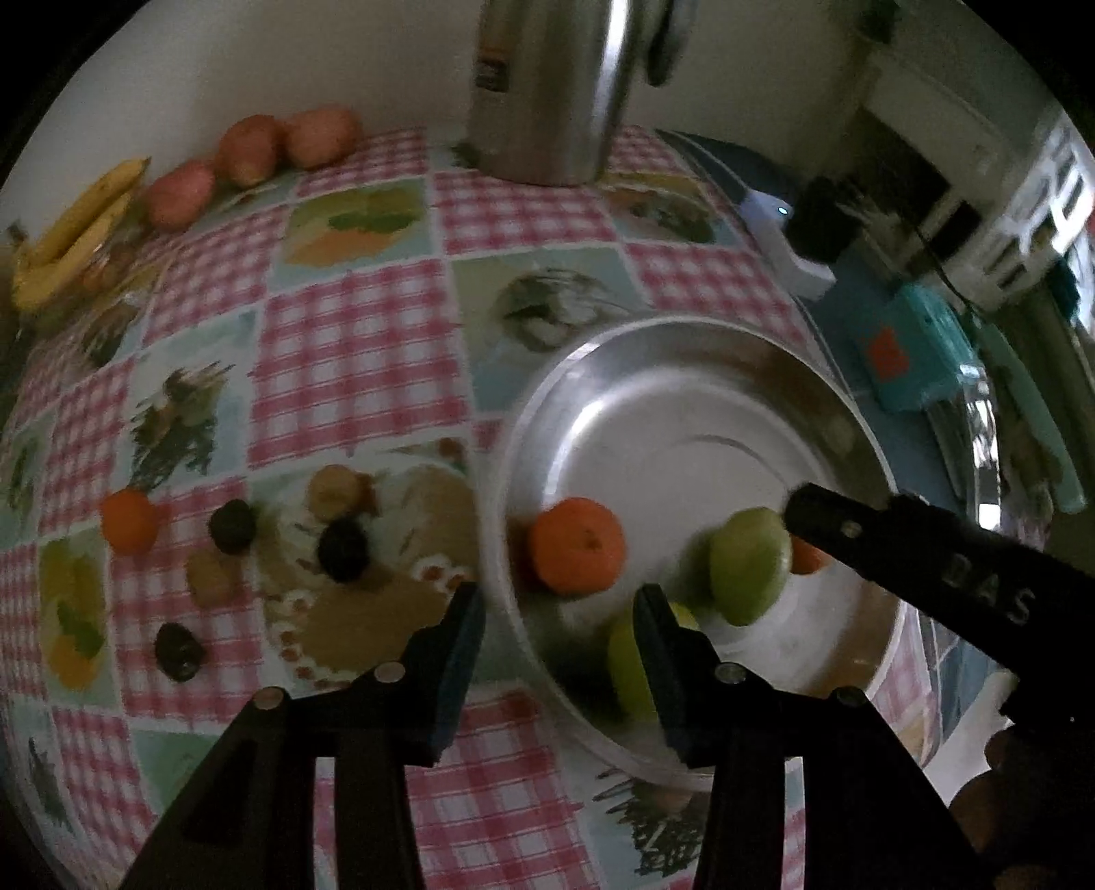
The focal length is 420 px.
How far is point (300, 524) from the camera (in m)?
0.175
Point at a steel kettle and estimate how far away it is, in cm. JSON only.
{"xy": [514, 128], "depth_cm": 23.8}
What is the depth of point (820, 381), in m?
0.212
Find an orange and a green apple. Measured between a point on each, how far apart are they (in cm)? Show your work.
Orange: pixel (575, 542), depth ≈ 15.8 cm
Green apple: pixel (751, 548), depth ≈ 16.7 cm
Gap across the image ≈ 7.7 cm
Depth gap = 16.7 − 15.8 = 0.9 cm
Distance = √(gap across the image² + depth gap²) = √(7.7² + 0.9²) = 7.8 cm
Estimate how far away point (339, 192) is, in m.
0.255
